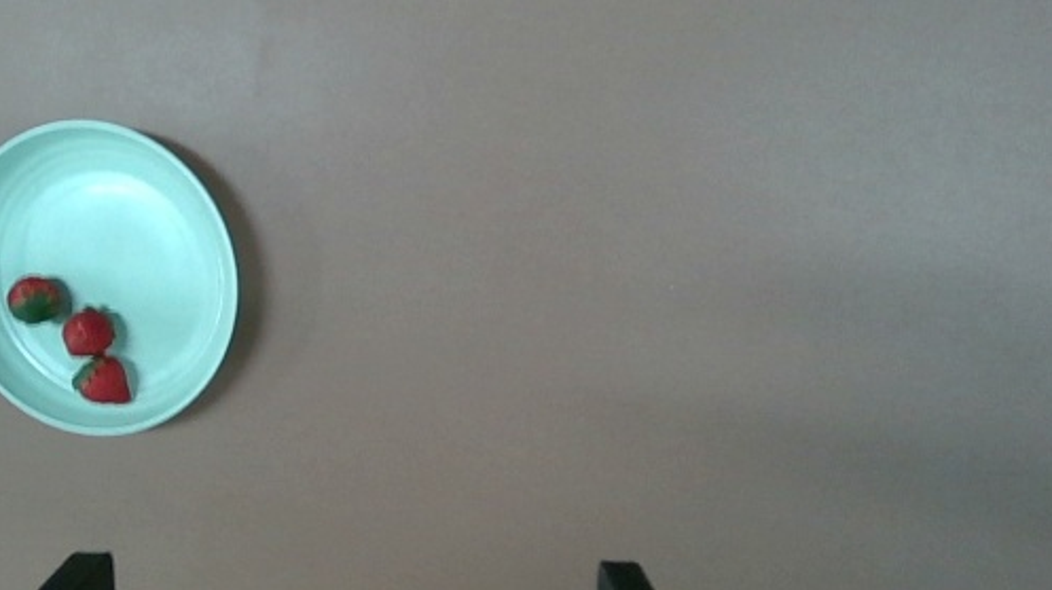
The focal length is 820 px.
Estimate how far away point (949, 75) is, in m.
0.442
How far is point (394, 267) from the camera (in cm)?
50.5
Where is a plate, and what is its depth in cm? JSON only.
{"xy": [79, 201], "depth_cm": 52.8}
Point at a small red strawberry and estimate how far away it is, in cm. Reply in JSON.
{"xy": [37, 297], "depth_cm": 51.6}
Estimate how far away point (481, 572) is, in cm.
52.5
